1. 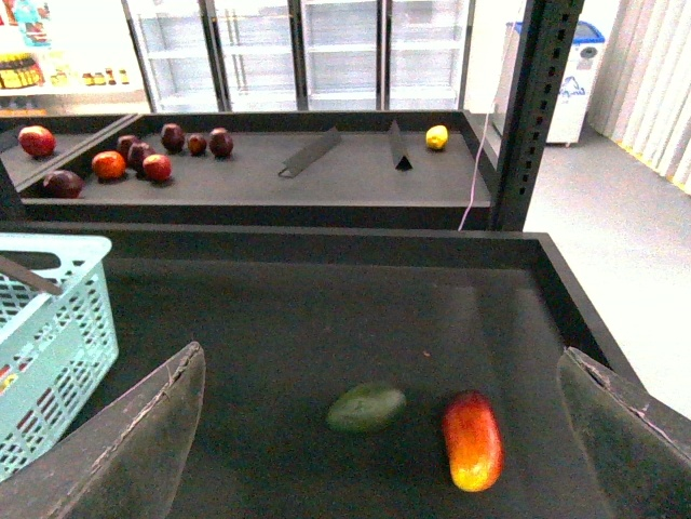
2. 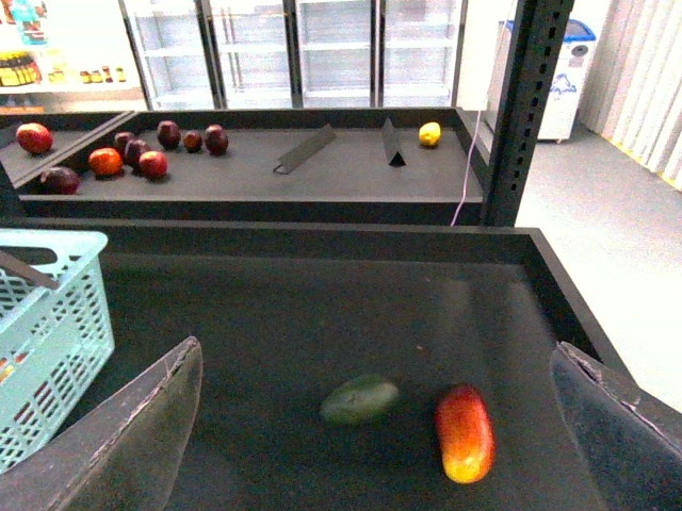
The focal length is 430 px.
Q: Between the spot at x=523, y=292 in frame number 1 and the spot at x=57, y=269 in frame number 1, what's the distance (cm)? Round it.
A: 71
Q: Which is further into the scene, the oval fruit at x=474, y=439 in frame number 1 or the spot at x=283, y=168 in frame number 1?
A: spot at x=283, y=168 in frame number 1
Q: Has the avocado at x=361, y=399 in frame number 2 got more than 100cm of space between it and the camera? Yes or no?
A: no
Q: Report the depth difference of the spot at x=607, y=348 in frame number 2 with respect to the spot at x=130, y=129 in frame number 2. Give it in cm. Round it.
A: -93
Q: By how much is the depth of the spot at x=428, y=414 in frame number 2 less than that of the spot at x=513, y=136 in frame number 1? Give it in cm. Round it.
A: 20
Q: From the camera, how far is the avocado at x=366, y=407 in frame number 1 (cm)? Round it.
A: 51
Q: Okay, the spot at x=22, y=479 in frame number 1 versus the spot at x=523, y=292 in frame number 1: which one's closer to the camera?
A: spot at x=22, y=479 in frame number 1
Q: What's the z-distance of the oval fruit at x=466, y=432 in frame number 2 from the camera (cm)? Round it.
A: 46
